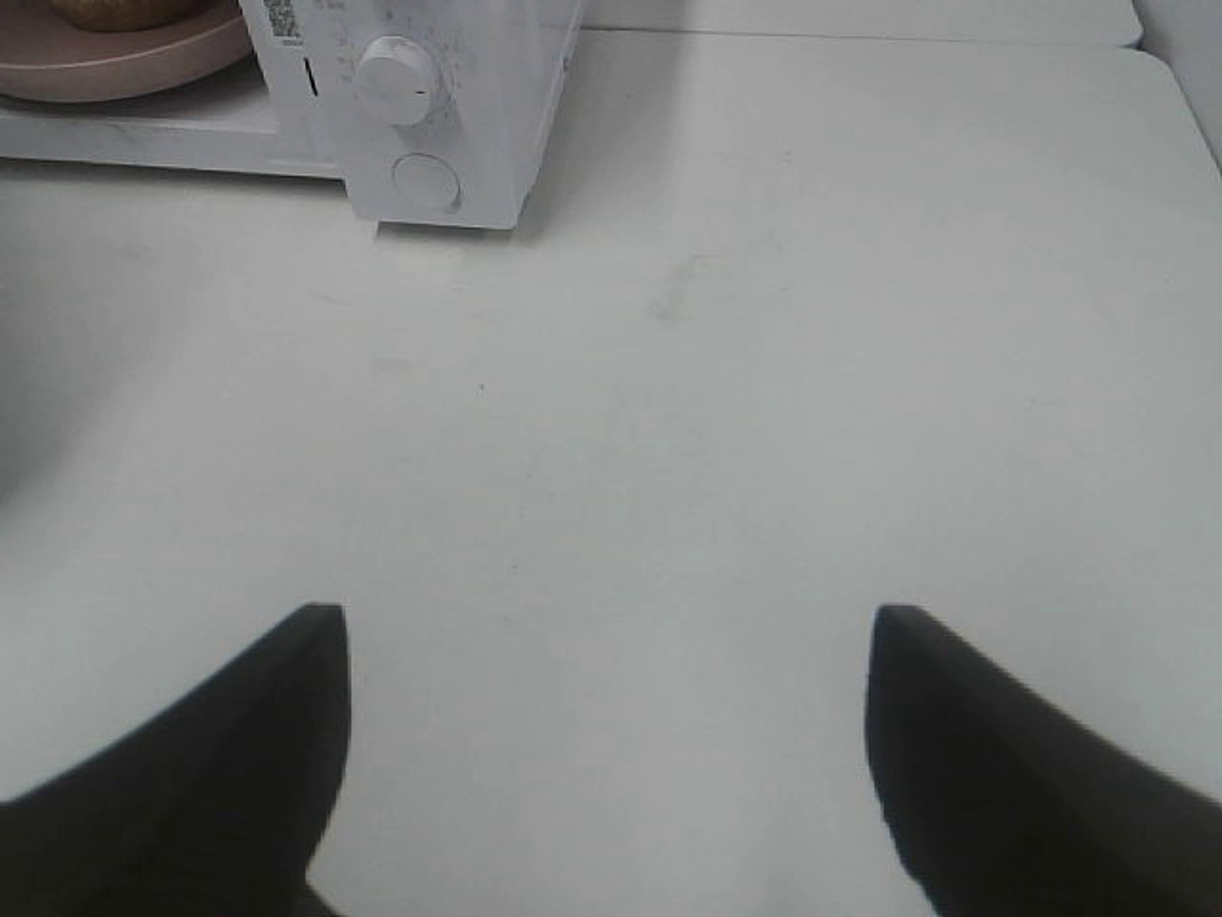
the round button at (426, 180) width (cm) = 3.5
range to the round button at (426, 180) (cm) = 50.0
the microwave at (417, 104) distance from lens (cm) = 44.8
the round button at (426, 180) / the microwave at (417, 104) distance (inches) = 2.2
